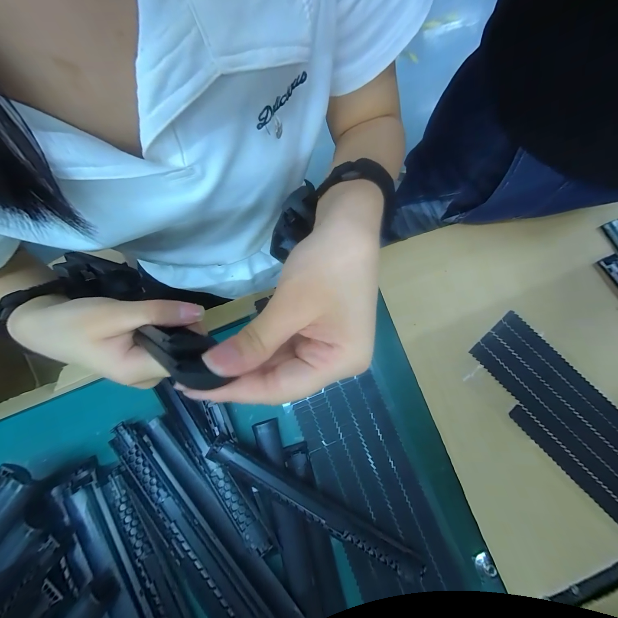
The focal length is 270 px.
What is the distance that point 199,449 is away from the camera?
0.889 feet

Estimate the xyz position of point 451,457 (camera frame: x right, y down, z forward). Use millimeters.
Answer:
(153, 160, 285)

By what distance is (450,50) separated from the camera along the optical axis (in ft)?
1.335

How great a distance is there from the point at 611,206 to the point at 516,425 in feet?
1.064

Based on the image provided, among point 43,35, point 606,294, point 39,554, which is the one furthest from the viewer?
point 606,294

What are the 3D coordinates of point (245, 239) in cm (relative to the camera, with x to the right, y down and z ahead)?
(-6.8, -7.4, 28.4)

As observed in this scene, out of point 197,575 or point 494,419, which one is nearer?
point 197,575

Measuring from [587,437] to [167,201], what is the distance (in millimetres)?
474

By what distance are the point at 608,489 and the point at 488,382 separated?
15.4 centimetres

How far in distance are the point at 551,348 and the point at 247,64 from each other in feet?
1.314

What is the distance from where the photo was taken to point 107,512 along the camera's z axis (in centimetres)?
25.3

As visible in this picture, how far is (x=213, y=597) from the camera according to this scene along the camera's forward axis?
0.796 feet

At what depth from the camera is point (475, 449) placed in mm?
285

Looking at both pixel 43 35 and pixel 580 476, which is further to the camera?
pixel 580 476

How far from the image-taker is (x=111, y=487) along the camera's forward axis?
0.268 m

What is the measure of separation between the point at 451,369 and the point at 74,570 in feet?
1.394

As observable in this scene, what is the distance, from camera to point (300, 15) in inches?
5.46

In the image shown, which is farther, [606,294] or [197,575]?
[606,294]

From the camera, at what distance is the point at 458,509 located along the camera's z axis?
0.277m

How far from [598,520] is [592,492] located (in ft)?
0.080

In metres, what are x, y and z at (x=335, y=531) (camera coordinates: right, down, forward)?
(0.025, 0.212, 0.254)

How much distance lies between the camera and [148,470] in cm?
26.8

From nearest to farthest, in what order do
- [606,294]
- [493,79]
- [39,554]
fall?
[39,554], [493,79], [606,294]
